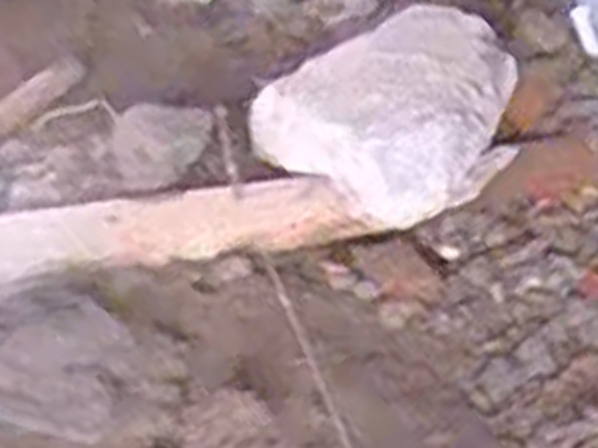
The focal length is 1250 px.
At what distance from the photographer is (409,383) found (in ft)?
2.772

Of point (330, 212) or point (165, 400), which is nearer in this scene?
point (165, 400)

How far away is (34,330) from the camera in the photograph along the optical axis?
85.1cm

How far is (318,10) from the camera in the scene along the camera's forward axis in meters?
1.474

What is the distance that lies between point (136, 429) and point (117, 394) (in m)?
0.033

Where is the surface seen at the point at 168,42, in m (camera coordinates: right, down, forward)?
(-0.142, -0.202, 1.421)

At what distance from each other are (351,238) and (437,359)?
0.509 feet

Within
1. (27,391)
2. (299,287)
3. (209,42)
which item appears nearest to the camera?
(27,391)

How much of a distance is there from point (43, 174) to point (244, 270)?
8.64 inches

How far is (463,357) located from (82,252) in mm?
300

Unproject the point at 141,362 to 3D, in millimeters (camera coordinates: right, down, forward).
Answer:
(-103, 92, 844)

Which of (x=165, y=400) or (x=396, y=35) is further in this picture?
(x=396, y=35)

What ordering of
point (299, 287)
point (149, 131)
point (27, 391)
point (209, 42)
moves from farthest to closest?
point (209, 42)
point (149, 131)
point (299, 287)
point (27, 391)

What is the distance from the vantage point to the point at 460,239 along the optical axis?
99.8cm

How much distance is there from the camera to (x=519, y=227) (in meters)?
1.008

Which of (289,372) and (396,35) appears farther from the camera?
(396,35)

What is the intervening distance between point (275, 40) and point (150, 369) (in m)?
0.693

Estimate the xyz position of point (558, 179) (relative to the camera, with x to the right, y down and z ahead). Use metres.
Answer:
(0.223, -0.039, 1.052)

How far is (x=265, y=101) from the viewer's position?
1.035 metres

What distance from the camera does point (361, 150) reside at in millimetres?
910

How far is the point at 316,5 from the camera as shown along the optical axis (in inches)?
58.07

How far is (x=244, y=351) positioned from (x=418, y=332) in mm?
130

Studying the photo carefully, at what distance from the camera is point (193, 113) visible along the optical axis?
105.3 cm
